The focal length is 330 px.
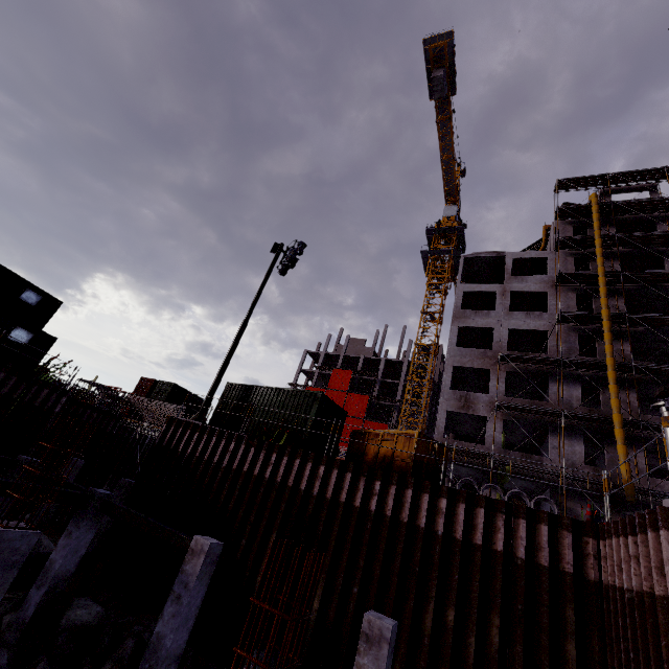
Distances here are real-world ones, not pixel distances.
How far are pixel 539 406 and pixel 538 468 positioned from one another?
517cm

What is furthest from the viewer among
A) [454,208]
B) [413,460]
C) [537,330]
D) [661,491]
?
[454,208]

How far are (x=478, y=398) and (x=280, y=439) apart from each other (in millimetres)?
18323

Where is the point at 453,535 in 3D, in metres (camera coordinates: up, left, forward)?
(-5.59, -3.29, 9.29)

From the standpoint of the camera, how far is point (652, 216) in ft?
95.9

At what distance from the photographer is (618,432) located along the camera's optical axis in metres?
19.8

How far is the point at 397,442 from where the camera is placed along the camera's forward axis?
40.6 feet

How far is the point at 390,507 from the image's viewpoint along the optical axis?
10.1 meters

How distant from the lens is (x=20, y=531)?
5.27m

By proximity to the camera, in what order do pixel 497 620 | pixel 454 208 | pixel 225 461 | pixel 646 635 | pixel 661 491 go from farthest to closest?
pixel 454 208
pixel 661 491
pixel 225 461
pixel 497 620
pixel 646 635

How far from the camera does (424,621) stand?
851cm

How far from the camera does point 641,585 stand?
6.01m

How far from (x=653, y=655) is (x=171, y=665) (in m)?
9.83

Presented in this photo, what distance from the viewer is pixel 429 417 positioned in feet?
192

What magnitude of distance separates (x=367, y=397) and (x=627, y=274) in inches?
1424

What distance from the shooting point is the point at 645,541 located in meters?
5.94

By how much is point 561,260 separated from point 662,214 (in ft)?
29.3

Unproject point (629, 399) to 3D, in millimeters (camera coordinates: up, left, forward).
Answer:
(-4449, -20112, 22781)

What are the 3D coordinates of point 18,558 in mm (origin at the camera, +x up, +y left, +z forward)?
(-3532, 4981, 5270)

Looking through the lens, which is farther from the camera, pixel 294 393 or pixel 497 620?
pixel 294 393

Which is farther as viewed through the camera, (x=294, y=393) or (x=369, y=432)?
(x=294, y=393)

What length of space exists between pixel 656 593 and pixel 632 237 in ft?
105

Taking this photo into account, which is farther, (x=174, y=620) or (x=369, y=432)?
(x=369, y=432)
